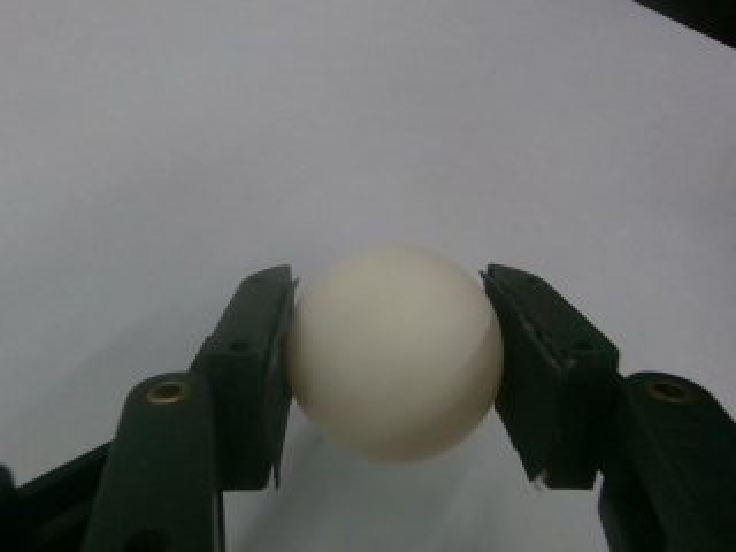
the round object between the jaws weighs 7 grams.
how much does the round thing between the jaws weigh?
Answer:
7 grams
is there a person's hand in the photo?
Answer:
no, there's no hand in view.
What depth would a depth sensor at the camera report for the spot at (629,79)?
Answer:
It's about 0.278m away.
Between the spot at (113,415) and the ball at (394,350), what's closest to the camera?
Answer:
The ball at (394,350) is closest.
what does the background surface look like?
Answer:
it's a plain, pale greyish-white surface.
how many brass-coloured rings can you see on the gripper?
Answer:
two
